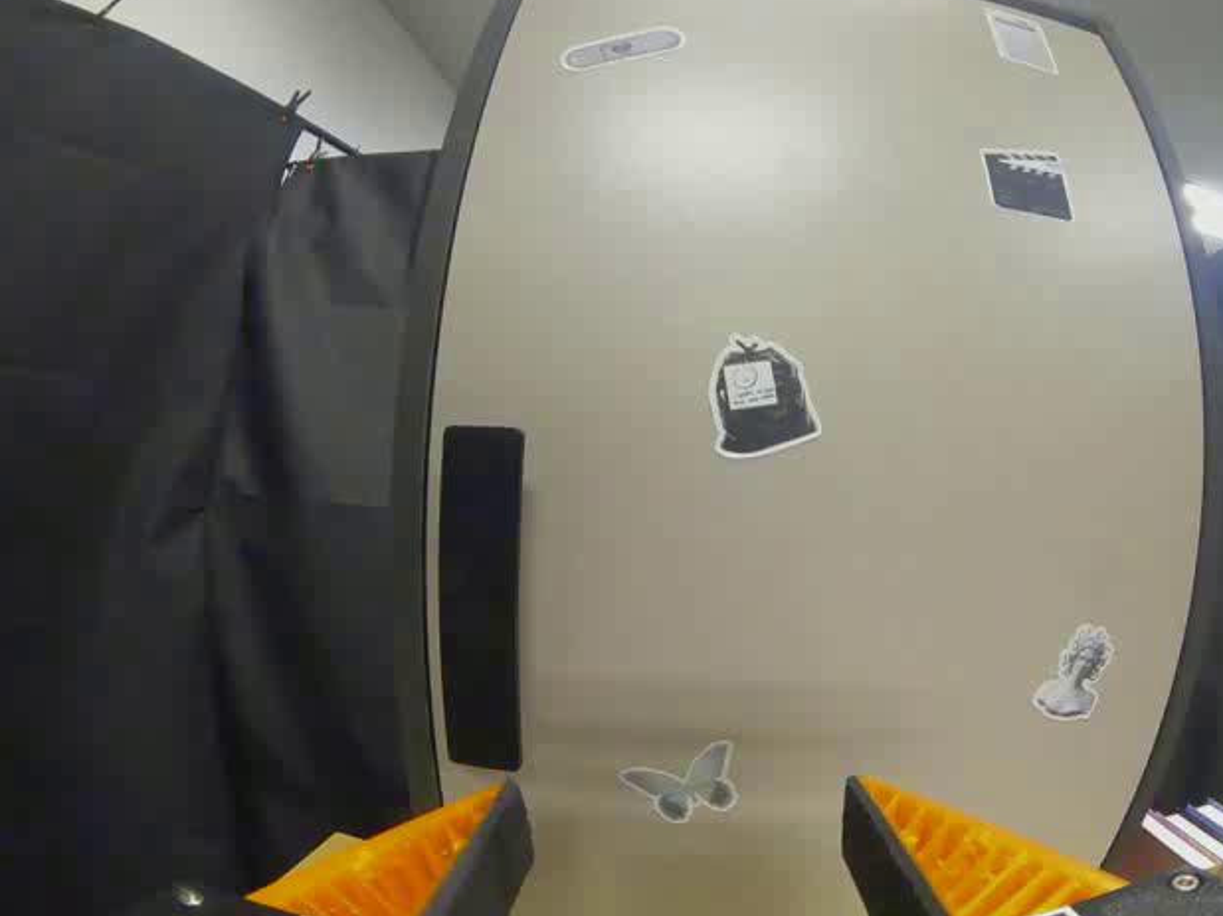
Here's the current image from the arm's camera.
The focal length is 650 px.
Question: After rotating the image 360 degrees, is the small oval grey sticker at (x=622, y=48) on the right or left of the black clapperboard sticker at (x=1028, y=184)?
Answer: left

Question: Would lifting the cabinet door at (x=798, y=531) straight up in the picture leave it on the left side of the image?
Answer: no

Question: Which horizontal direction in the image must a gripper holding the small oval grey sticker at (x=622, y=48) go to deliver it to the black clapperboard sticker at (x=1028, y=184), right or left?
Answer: right

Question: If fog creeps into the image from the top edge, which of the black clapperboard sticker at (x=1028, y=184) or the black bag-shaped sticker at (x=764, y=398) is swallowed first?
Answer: the black clapperboard sticker

